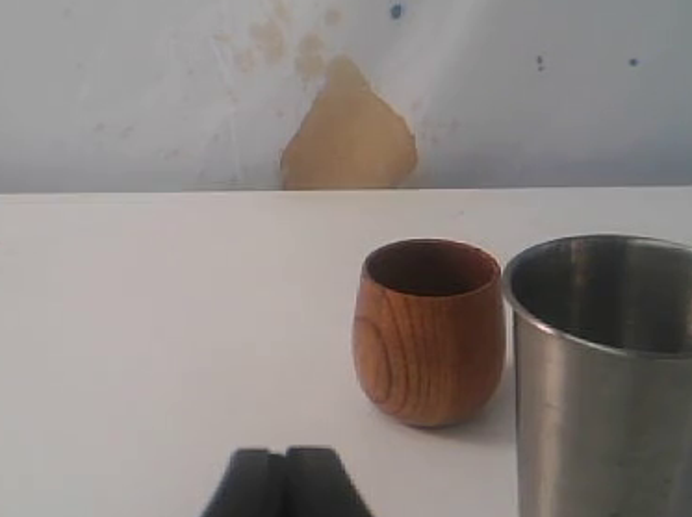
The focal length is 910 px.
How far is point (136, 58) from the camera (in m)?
0.712
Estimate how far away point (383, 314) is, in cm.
41.5
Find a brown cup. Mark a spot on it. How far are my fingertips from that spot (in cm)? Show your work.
Where the fingertips would meet: pixel (281, 499), depth ≈ 12.0 cm
Brown cup: pixel (429, 334), depth ≈ 40.6 cm
Forward = object depth − fingertip depth = 40.6 − 12.0 = 28.6 cm
Right of the fingertips ≈ 7.0 cm
Down from the fingertips ≈ 0.3 cm
Straight-line distance = √(forward² + right² + down²) = √(28.6² + 7.0² + 0.3²) = 29.4 cm
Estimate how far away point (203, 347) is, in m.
0.519
